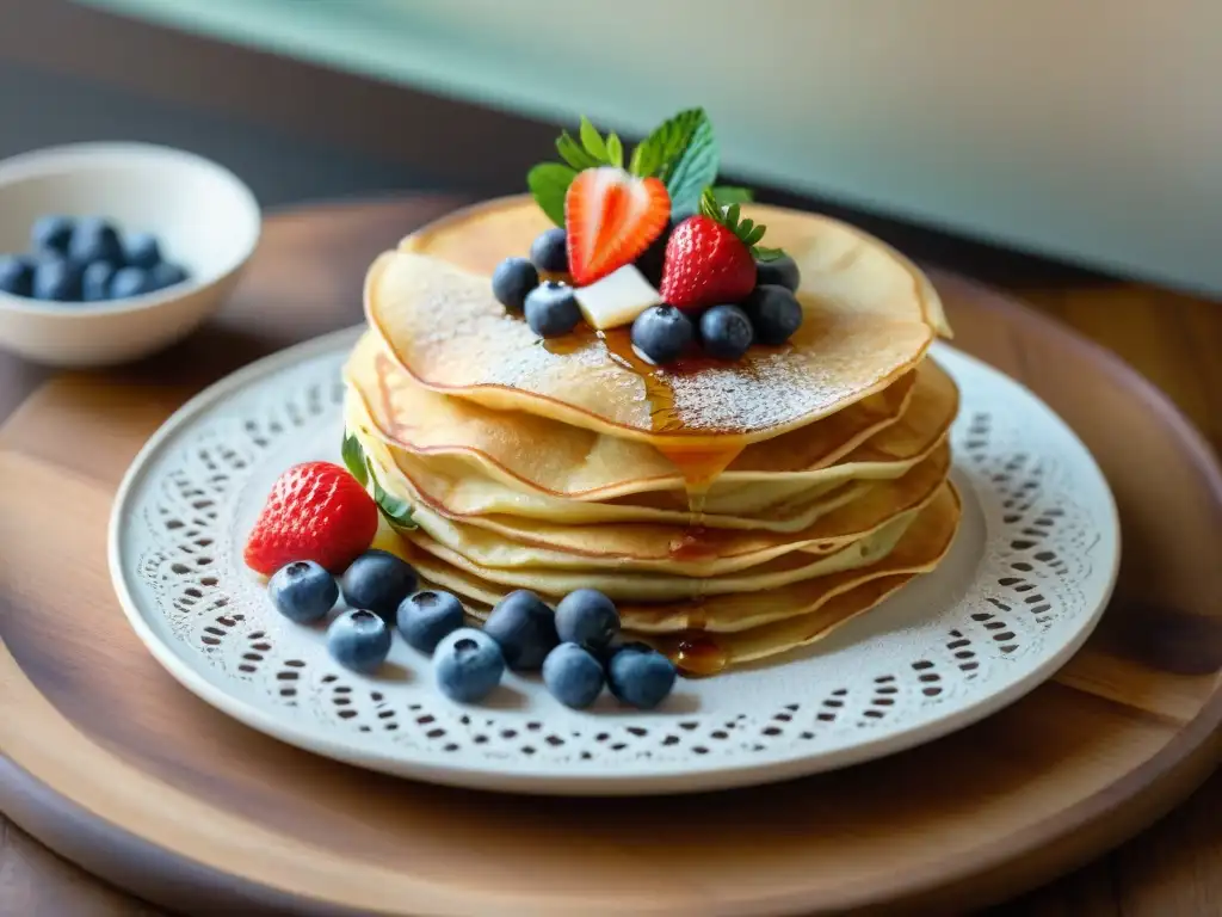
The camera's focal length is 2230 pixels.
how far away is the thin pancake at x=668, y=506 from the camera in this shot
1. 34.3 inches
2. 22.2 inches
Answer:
2. 22.2 inches
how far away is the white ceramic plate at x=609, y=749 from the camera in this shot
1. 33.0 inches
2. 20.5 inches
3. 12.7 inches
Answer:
2. 20.5 inches
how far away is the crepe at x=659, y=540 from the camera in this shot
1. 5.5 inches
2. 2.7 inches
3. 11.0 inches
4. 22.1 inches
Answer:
4. 22.1 inches
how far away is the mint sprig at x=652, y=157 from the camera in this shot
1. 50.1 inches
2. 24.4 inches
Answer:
2. 24.4 inches
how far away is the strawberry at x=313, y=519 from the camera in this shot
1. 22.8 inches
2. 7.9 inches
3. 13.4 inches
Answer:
1. 22.8 inches
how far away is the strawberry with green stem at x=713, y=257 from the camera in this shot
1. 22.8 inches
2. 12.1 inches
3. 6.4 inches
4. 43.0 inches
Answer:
1. 22.8 inches
